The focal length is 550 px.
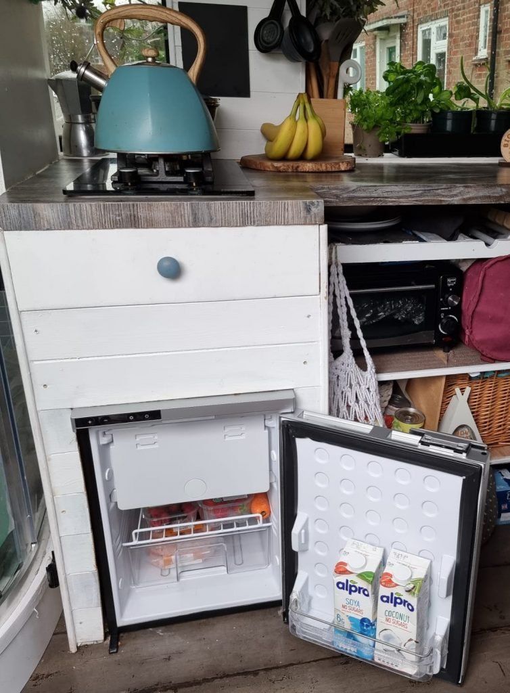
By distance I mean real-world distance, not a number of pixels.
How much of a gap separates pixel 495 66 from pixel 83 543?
485 centimetres

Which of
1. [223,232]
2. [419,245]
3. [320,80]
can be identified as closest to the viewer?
[223,232]

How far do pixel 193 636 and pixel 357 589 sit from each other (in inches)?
18.5

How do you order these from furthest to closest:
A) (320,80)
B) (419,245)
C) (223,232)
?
(320,80)
(419,245)
(223,232)

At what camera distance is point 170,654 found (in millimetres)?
1260

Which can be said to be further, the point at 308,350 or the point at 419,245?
the point at 419,245

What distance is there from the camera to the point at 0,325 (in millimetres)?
1197

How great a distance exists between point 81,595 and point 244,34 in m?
1.64

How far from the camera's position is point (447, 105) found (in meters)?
1.81

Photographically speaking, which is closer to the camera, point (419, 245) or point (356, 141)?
point (419, 245)

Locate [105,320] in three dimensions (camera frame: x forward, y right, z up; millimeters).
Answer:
(1028, -278, 48)

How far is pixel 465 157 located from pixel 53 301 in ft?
4.82

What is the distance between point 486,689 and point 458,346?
82cm

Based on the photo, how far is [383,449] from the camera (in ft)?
3.40

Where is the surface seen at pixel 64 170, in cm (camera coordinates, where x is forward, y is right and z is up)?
(149, -51, 47)

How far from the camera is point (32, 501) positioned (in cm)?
131

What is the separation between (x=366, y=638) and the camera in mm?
1088

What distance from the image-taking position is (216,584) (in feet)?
4.56

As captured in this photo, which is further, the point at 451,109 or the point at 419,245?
the point at 451,109

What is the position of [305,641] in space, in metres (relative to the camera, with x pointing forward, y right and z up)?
(1.28, 0.12, -0.68)

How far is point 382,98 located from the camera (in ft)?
5.59

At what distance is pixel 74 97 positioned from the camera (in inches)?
65.7

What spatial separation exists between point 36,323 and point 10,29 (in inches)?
32.1
